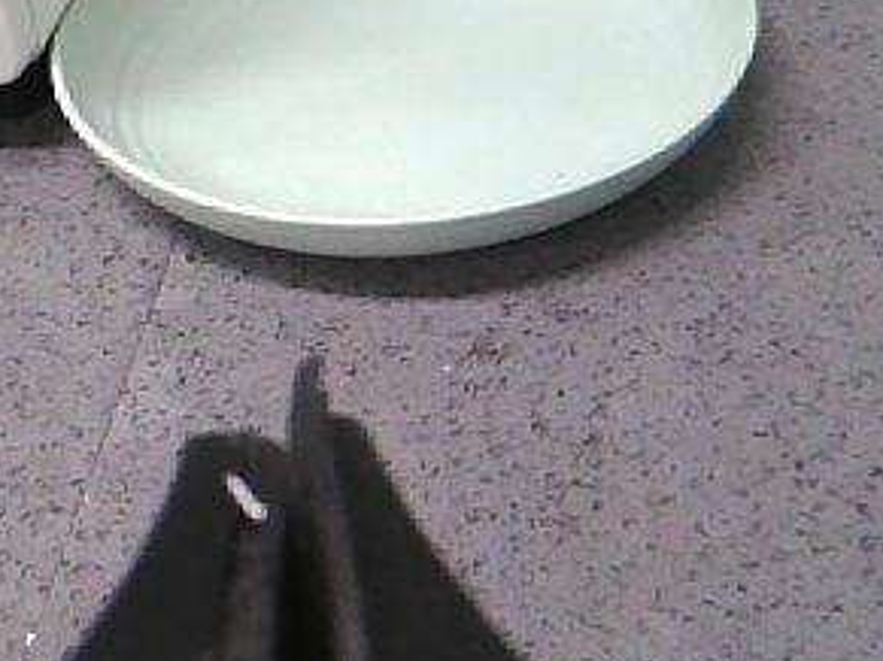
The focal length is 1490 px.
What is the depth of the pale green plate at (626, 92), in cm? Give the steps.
Real size ≈ 18.8 cm
Opposite edges: (50, 56), (754, 56)
Apparent size = 754 − 50 = 704 px
Distance from the camera = focal length × real size ÷ apparent size = 1490 × 18.8 ÷ 704 = 39.8 cm
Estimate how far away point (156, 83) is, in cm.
44.3
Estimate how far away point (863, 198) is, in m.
0.38
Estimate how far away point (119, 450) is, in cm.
33.4
